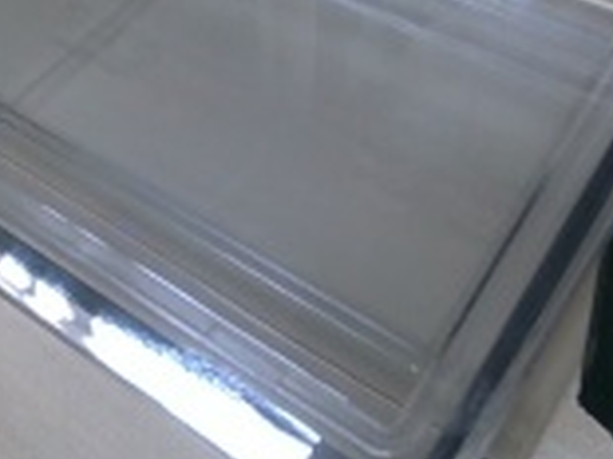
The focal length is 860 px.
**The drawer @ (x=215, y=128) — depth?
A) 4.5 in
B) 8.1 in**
B

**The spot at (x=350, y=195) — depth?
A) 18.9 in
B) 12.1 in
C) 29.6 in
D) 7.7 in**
D

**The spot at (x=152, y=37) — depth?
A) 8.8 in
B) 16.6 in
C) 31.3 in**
A

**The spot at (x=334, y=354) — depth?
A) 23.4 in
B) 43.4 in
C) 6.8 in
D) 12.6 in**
C

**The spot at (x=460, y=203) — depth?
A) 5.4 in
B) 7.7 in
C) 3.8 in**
B

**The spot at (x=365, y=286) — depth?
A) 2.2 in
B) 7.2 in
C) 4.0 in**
B

